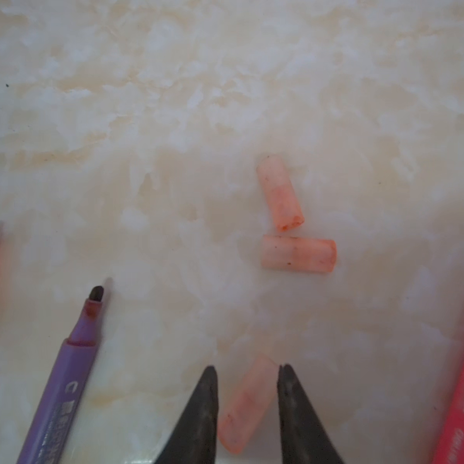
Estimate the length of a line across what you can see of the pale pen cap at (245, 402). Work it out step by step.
True span ≈ 1.6 cm
Opposite edges: (233, 395), (264, 414)
Apparent span = √((264 - 233)² + (414 - 395)²) = 36 px
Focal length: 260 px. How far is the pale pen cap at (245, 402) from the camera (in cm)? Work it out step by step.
Depth = focal length × true span / apparent span = 260 × 1.6 / 36 = 11.6 cm
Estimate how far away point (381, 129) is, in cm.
15.1
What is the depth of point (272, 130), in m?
0.156
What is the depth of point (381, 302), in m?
0.130
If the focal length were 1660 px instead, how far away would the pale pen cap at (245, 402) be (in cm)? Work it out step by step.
Depth = focal length × true span / apparent span = 1660 × 1.6 / 36 = 73.8 cm
